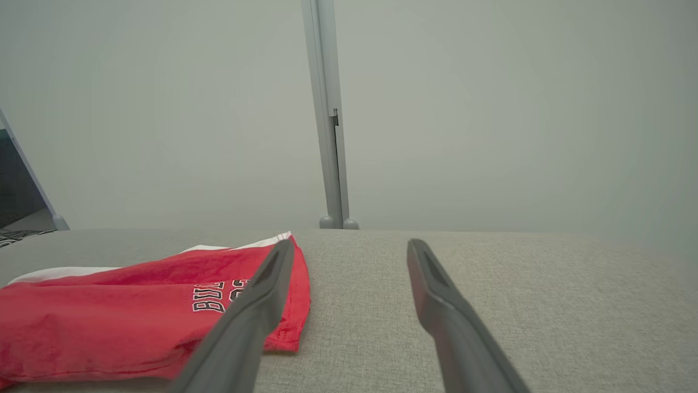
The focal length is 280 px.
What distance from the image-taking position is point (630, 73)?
493 millimetres

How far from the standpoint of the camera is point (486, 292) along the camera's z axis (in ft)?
0.855

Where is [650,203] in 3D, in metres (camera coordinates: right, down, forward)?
(0.616, 0.012, 0.558)

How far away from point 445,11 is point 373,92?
0.601 feet

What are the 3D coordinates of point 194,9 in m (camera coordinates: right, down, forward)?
(-0.327, -0.394, 0.609)

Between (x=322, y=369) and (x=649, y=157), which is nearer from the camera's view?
(x=322, y=369)

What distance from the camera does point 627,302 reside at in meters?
0.241

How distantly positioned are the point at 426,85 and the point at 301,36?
27.4 centimetres

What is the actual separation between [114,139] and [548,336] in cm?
101.0

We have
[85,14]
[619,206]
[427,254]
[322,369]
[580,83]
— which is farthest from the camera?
[85,14]

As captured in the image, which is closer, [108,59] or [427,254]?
[427,254]

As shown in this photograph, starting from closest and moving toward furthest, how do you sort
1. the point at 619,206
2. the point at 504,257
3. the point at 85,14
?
1. the point at 504,257
2. the point at 619,206
3. the point at 85,14

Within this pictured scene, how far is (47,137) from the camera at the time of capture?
795 mm

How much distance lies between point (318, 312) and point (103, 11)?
2.775 ft

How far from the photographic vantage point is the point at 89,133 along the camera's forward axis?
2.516ft

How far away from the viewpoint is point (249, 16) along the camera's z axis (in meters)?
0.597

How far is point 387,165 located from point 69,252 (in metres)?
0.585

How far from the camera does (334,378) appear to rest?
0.183m

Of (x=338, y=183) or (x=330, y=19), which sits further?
(x=338, y=183)

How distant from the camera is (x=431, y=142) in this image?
2.000 ft

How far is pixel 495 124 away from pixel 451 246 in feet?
1.126

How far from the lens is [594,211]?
58.7cm

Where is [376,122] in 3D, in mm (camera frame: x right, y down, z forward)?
(58, -158, 618)
